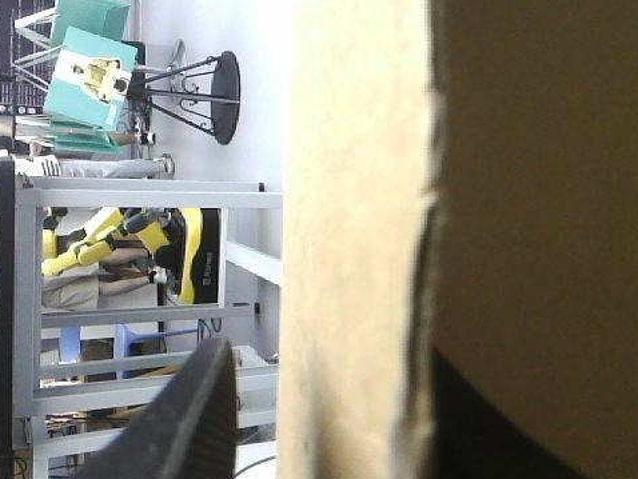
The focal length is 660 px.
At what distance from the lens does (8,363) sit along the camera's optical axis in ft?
5.459

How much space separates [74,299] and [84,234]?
1.311ft

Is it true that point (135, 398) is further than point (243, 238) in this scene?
No

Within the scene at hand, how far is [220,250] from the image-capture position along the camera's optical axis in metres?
3.318

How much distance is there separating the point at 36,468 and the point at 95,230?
5.321ft

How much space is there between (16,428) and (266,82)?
1.601 meters

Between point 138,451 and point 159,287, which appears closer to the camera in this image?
point 138,451

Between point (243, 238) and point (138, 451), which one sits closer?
point (138, 451)

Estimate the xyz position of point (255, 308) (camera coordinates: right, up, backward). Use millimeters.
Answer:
(-329, -360, -3430)

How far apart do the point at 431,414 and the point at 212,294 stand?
11.232 ft

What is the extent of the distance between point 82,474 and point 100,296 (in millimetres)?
3686

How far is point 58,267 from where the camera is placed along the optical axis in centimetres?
326.6

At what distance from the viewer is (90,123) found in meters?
2.922

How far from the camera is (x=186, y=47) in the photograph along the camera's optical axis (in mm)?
3695

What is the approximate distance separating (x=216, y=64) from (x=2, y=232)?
6.305ft

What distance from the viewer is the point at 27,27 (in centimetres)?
300.9

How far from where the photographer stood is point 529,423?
0.345 feet

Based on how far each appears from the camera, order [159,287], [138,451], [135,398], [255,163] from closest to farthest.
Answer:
[138,451] < [135,398] < [255,163] < [159,287]

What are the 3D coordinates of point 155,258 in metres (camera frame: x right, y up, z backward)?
(-0.861, -0.098, -3.469)

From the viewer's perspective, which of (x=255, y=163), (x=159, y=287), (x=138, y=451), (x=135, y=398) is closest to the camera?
(x=138, y=451)

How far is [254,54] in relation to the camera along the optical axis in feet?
9.252

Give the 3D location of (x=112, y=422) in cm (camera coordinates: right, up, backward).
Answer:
(-65.5, -58.0, -212.5)

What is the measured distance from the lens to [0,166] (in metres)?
1.554
